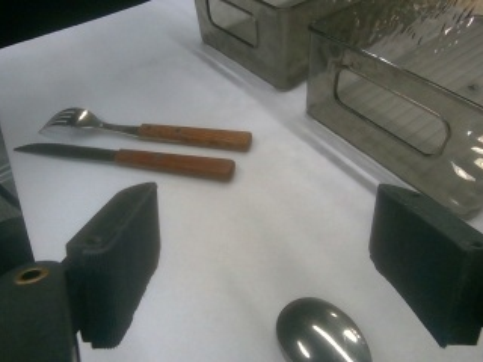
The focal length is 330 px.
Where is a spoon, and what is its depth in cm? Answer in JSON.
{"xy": [319, 334], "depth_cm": 17.1}
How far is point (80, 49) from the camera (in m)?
0.403
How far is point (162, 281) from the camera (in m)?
0.199
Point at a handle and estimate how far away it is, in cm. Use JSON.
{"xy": [207, 168], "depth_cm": 24.1}
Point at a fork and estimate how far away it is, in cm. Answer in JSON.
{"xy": [74, 116], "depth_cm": 29.3}
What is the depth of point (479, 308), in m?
0.068
